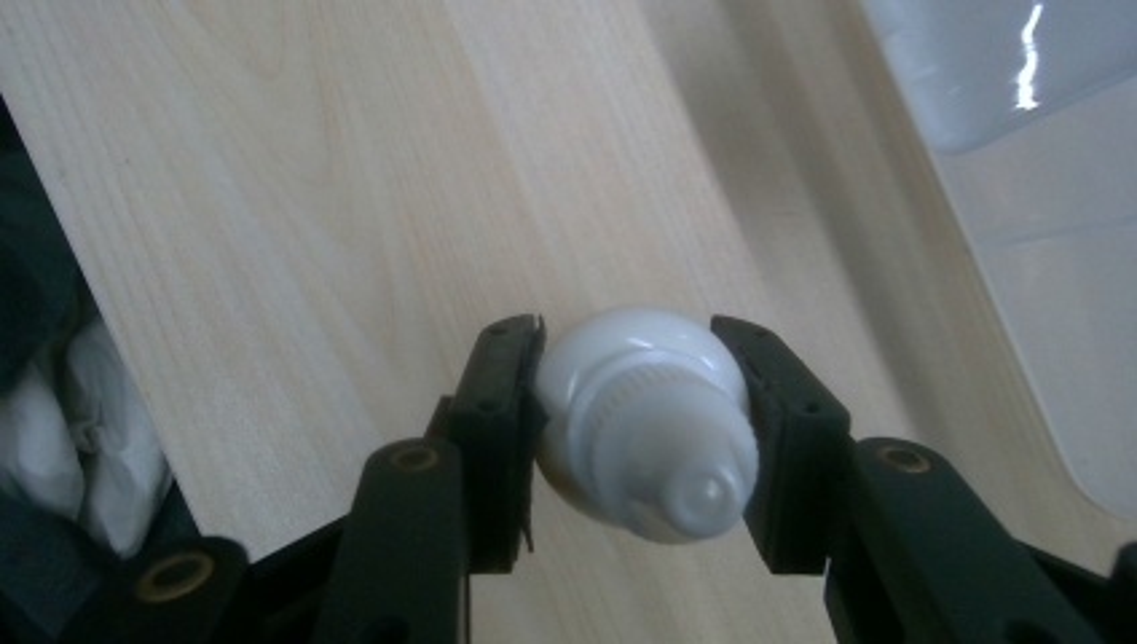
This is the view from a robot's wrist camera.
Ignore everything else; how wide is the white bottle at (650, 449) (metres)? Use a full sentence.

The white bottle at (650, 449) has a width of 0.028 m.

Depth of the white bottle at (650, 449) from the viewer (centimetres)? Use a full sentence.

Along the camera's viewing axis, the white bottle at (650, 449) is 6.7 cm out.

